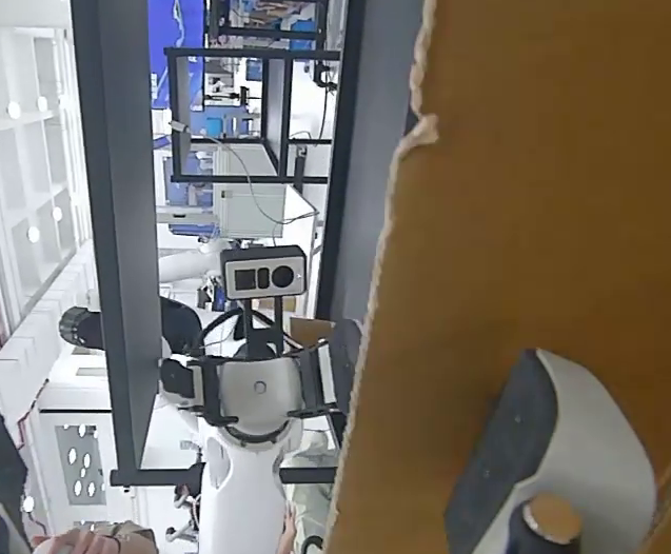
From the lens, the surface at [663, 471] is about 0.15 m away.
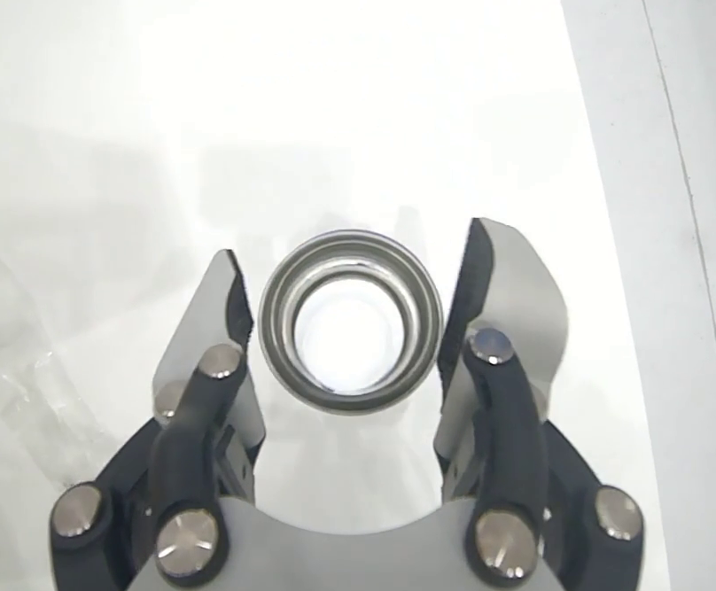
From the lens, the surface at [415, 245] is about 0.19 m away.
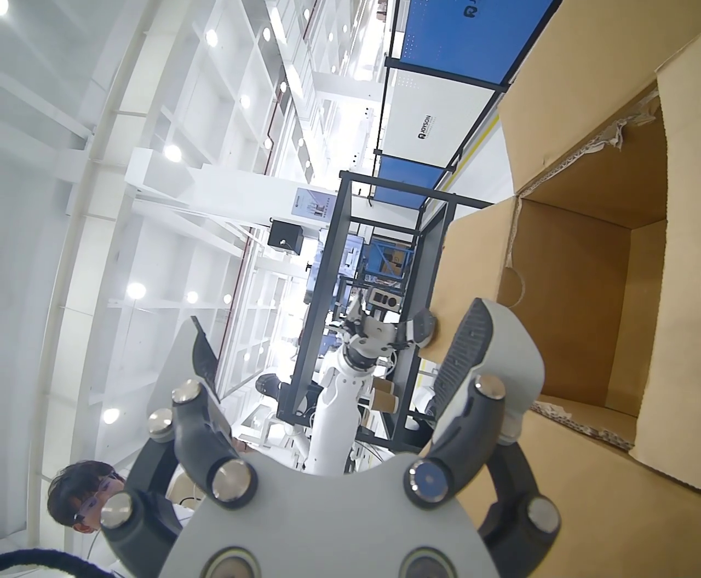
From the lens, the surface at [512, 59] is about 1.84 m away.
